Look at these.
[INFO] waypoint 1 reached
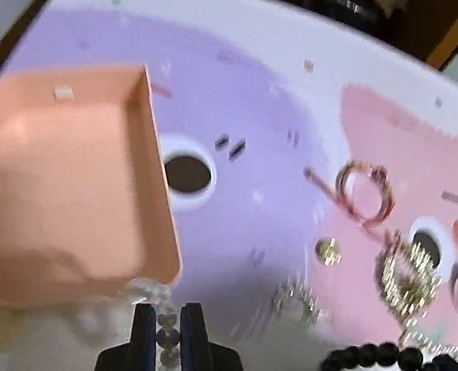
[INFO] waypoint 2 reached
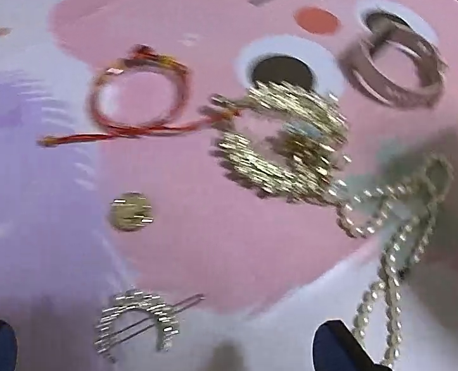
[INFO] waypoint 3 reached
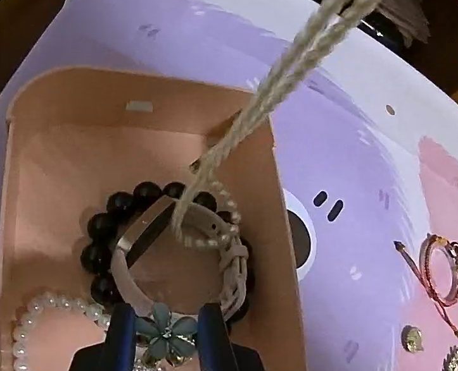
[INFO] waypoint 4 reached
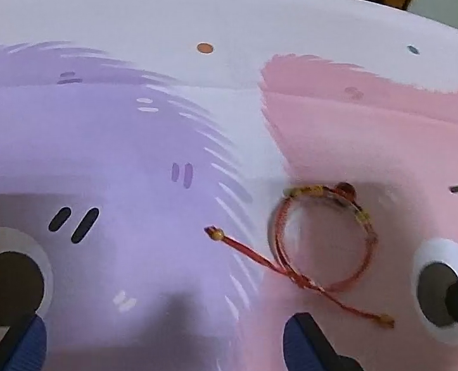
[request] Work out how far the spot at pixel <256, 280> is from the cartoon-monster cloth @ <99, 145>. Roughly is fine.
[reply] 5 inches.
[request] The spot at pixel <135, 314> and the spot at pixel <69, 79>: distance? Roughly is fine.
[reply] 7 inches.
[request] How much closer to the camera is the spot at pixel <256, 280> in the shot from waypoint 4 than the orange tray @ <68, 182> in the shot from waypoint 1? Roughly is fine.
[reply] 3 inches.
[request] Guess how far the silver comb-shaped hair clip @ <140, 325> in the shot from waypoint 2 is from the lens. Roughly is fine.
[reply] 6 inches.
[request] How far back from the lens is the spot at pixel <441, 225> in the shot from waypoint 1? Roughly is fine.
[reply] 15 inches.
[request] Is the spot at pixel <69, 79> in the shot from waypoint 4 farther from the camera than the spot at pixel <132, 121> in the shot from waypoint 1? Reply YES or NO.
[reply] NO.
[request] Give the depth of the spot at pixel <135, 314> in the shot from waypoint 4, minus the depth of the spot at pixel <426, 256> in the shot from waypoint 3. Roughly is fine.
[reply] -5 inches.
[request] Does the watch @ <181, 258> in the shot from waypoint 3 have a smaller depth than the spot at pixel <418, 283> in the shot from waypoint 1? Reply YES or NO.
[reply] YES.
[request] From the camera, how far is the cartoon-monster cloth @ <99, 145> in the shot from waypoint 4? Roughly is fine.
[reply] 9 inches.
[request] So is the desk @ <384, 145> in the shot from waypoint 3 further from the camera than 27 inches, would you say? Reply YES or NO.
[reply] NO.
